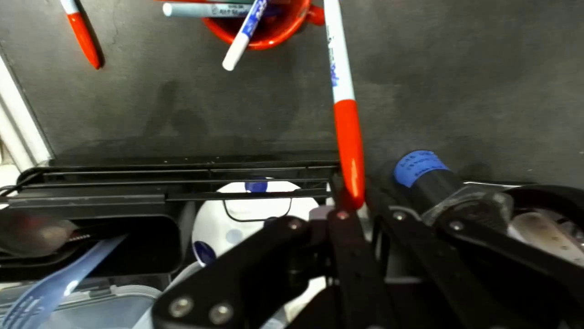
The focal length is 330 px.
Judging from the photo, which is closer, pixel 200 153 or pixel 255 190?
pixel 255 190

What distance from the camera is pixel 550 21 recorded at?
367 millimetres

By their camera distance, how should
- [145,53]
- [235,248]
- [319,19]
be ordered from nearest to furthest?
[235,248] → [319,19] → [145,53]

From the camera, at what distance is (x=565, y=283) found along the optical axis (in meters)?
0.092

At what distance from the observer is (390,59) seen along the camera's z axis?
0.371m

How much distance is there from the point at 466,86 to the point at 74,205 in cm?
42.7

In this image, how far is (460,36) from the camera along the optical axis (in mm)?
366

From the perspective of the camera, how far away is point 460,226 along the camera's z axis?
0.119 metres

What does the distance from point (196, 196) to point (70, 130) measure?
193mm

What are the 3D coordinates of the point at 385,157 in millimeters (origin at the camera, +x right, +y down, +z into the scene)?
(119, -10, 432)

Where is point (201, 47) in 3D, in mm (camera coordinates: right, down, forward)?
(-94, -122, 345)

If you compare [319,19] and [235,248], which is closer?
[235,248]

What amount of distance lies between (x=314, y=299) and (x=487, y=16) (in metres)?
0.390

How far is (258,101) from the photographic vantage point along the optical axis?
379 millimetres

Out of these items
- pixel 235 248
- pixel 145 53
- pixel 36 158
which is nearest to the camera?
pixel 235 248

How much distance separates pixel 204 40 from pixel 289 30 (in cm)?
11.6

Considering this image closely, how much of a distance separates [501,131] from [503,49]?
0.105 metres

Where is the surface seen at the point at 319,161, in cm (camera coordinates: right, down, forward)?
(3.0, -0.5, 37.8)

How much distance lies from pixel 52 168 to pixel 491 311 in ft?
1.297

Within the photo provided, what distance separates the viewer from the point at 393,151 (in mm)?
428

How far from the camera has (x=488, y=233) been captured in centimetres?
11.5

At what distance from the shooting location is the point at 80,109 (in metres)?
0.363
